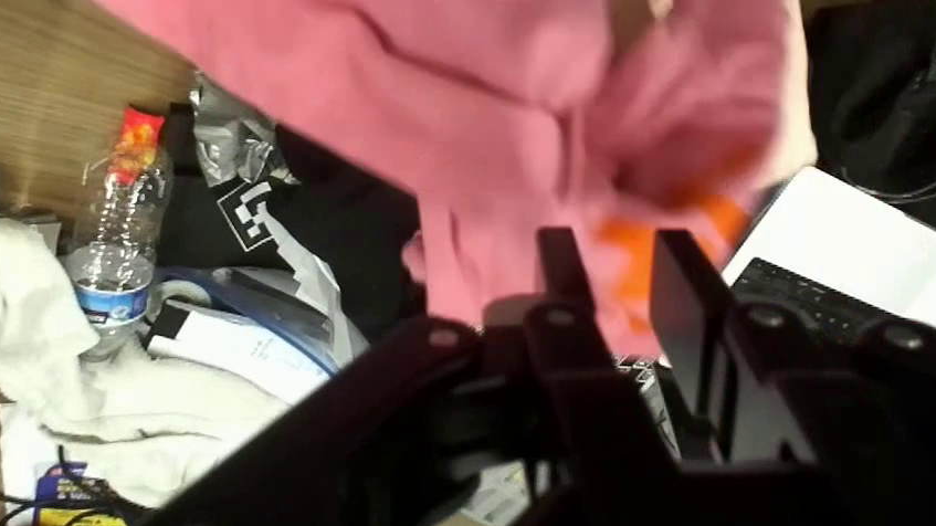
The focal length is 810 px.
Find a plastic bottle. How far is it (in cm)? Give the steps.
Pixel: (128, 175)
Edges: (90, 360), (142, 113)
Apparent size = sqrt((142 - 90)^2 + (360 - 113)^2) = 252 px
Real size ≈ 21.1 cm
Distance from the camera = focal length * real size / apparent size = 810 * 21.1 / 252 = 67.8 cm
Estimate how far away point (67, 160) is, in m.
0.654
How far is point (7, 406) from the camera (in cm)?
74.8
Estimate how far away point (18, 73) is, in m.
0.610
